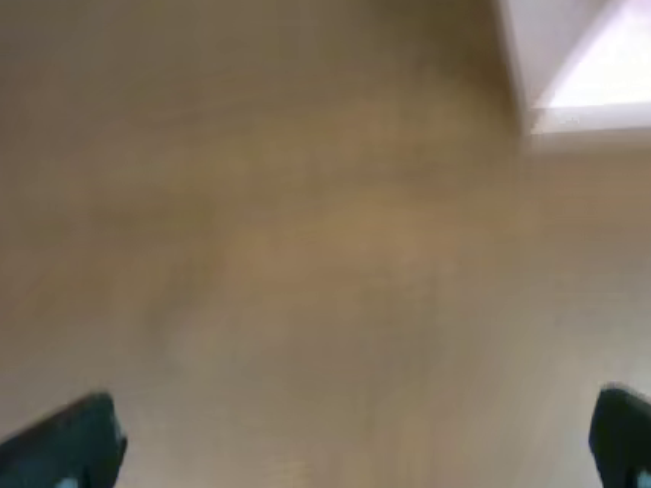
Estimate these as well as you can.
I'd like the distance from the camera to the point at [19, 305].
9.3in.
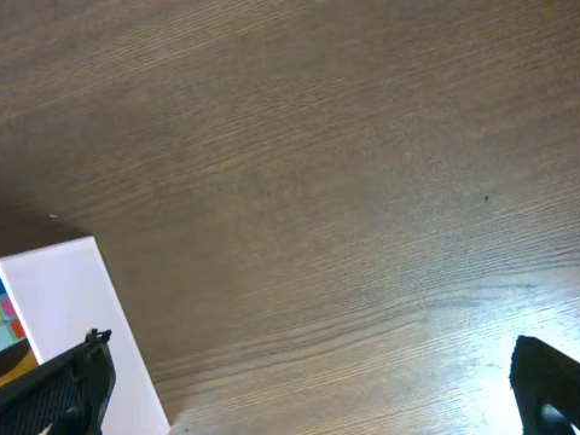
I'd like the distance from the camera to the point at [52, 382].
3.0in.
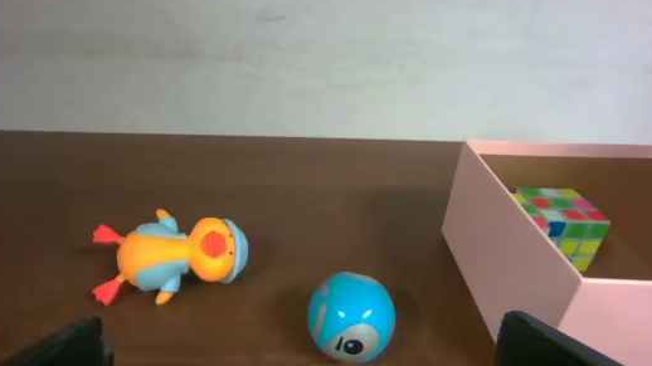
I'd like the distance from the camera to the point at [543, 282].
9.8in.
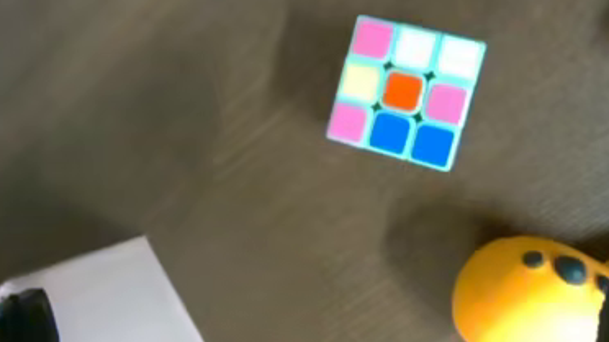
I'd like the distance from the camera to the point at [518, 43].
10.3in.
